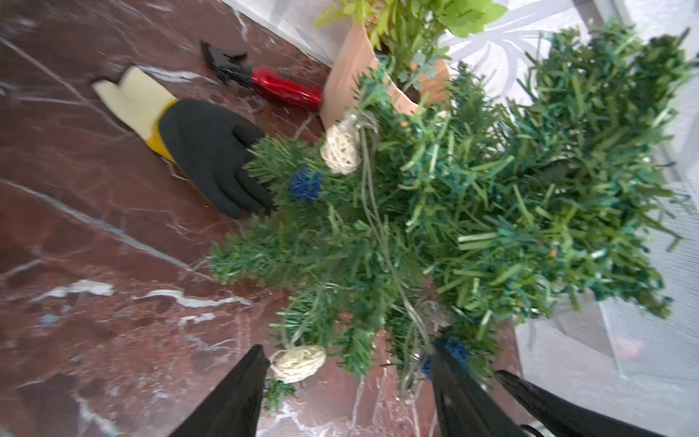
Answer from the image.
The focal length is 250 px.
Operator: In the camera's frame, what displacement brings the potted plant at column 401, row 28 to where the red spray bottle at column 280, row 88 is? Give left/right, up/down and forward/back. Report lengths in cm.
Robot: 18.9 cm to the left, 4.6 cm down, 6.8 cm forward
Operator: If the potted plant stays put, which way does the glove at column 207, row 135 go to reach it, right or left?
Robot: right
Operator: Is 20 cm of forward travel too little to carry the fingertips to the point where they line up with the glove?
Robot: yes
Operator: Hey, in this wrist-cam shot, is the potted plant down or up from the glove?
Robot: up
